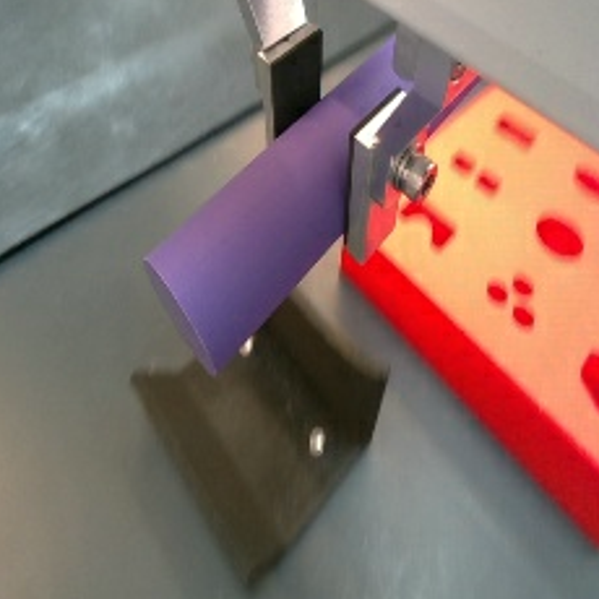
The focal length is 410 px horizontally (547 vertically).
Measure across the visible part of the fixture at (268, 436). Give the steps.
True span ~ 11.9 cm
Edges: (186, 483), (382, 374)
Apparent span = sqrt((382 - 186)**2 + (483 - 374)**2) = 224 px
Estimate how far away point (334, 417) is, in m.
0.28
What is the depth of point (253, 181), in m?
0.13
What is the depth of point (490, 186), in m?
0.35
